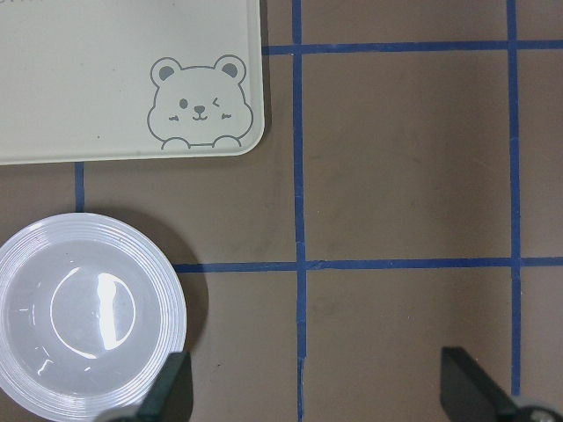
How much approach distance remains between the fingertips and the white round plate near column 92, row 305?
(A) 14.1 cm
(B) 28.3 cm
B
Say whether the arm needs to shift left or right to align with the white round plate near column 92, row 305.
(A) right
(B) left
B
